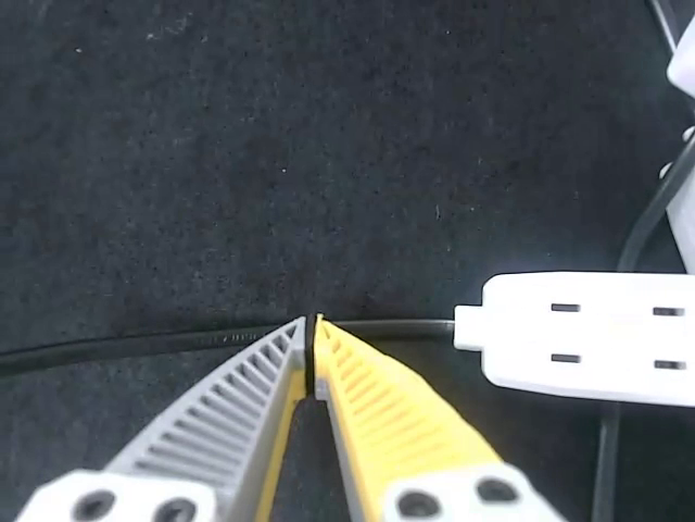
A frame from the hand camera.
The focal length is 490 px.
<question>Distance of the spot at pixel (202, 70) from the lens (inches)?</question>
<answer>I'd estimate 6.0 in.</answer>
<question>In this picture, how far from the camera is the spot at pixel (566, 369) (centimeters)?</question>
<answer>That's 11.6 cm.</answer>
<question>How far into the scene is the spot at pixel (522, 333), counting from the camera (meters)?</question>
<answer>0.119 m.</answer>
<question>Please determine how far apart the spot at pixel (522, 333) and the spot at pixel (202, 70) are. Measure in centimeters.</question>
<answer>Roughly 11.8 cm in a straight line.</answer>
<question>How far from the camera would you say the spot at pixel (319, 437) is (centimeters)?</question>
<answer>It's roughly 13.6 cm from the lens.</answer>
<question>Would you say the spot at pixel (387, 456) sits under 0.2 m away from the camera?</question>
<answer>yes</answer>
